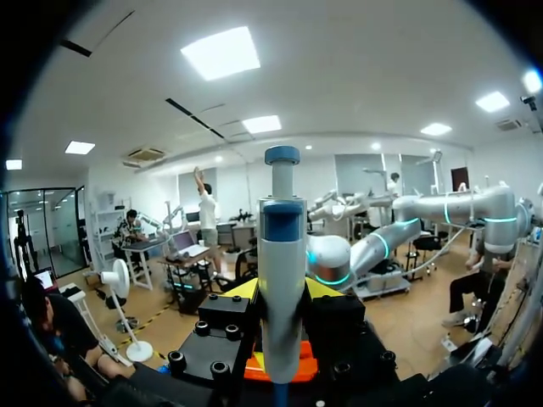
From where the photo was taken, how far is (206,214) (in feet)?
8.655

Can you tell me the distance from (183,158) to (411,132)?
5.394 metres

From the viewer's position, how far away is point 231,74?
1399 millimetres

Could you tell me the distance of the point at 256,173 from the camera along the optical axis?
5221 millimetres

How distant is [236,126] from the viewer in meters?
2.845

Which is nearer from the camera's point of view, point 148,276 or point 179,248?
point 179,248

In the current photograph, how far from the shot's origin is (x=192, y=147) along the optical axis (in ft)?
11.444

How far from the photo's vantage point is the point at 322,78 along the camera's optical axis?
1592mm

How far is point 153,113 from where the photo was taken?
167.0cm

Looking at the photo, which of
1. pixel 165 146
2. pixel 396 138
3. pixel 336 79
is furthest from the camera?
pixel 396 138

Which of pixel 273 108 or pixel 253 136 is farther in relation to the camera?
pixel 253 136

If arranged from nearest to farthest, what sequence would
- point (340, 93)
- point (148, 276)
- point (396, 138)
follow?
point (340, 93)
point (148, 276)
point (396, 138)

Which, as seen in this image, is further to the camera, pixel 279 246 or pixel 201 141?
pixel 201 141

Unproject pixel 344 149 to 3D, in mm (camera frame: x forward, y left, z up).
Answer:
(4457, -1735, 1691)

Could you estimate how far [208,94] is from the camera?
1682mm

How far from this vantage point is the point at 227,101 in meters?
1.948

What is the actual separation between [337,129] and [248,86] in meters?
2.226

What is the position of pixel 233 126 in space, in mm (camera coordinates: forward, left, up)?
(2810, 800, 1484)

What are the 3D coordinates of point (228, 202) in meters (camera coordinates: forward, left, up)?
(5.362, 1.564, 0.302)

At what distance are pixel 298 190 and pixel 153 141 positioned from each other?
152.77 inches

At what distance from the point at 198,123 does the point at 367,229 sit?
13.787 ft

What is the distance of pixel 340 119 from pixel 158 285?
14.473ft

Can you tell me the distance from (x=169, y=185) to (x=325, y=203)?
5434 mm
